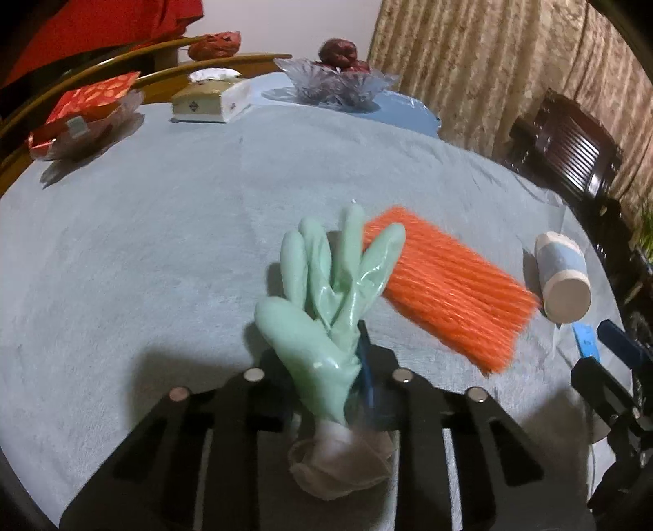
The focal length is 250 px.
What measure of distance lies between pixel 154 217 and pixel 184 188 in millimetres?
43

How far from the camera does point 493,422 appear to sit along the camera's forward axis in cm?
5.3

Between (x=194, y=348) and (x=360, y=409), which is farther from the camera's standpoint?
(x=194, y=348)

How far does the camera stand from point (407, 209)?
21.6cm

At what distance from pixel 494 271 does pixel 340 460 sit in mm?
146

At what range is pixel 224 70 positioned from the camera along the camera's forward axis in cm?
28.0

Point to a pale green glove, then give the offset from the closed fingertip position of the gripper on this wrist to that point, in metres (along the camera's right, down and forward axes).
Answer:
[327, 294], offset (-0.001, -0.023, -0.018)

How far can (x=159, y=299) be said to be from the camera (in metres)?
0.128

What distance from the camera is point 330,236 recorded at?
17.7 cm

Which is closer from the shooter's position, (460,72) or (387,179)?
(387,179)

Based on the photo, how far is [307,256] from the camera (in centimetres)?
12.5

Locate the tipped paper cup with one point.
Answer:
(563,278)

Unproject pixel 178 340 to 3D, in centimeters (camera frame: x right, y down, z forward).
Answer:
(-8.2, 3.9, 11.5)

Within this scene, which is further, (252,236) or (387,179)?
(387,179)

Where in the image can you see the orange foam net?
[449, 286]

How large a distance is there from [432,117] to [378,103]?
13.64 inches

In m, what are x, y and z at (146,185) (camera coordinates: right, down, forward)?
(-0.186, -0.085, 0.197)

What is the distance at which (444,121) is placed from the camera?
165.8cm

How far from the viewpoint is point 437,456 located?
1.73 inches

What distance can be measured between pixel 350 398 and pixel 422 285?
8.7cm
